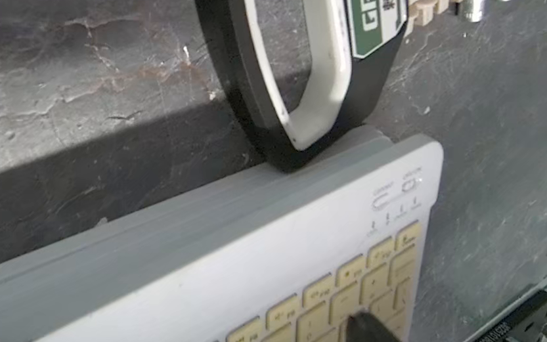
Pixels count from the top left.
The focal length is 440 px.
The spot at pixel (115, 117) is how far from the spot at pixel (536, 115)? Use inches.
12.5 in
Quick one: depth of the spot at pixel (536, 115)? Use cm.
35.8 cm
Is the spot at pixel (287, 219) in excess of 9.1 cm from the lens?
yes
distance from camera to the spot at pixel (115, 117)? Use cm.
13.6 cm
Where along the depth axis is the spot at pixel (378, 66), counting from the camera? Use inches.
7.6 in
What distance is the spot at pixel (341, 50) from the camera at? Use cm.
17.4 cm
